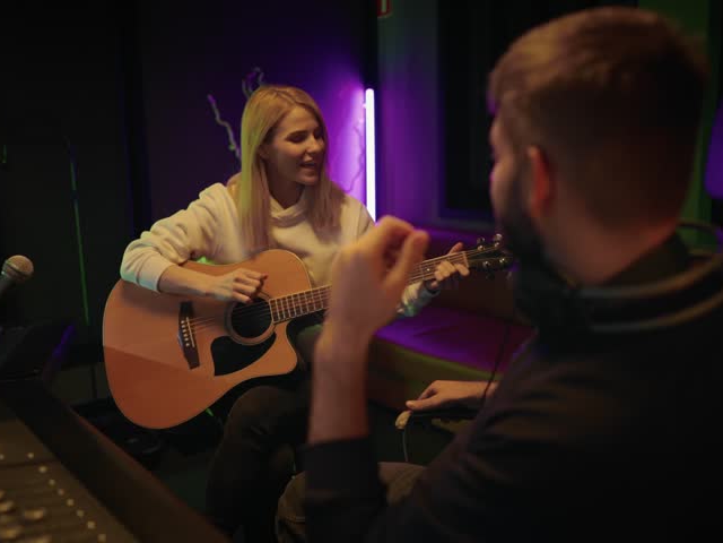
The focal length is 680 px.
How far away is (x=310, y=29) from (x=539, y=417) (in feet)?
13.1

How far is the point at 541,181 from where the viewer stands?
74cm

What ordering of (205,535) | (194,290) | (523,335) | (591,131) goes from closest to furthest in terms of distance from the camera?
(591,131) < (205,535) < (194,290) < (523,335)

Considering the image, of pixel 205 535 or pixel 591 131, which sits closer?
pixel 591 131

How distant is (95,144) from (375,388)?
85.1 inches

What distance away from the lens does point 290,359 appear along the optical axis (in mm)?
2177

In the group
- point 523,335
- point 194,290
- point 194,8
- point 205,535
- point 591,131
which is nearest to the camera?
point 591,131

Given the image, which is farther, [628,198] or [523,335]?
[523,335]

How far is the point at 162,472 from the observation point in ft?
9.36

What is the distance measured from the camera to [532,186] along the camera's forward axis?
74 cm

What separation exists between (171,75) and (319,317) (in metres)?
2.24

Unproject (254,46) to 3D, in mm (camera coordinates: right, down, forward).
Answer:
(-641, -1348, 4105)

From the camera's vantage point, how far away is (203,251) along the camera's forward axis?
2371mm

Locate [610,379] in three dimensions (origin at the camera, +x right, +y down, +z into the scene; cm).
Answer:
(26, 11, 69)

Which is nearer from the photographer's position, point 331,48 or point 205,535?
point 205,535

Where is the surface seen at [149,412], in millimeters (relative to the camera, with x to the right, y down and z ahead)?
(-682, 453, 2208)

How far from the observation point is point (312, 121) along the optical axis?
7.62ft

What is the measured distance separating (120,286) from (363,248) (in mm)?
1724

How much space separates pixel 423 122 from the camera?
4.09 metres

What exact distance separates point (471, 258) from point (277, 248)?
0.68 meters

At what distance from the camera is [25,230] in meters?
3.86

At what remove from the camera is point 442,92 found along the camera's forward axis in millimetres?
3927

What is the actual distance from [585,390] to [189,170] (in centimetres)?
358
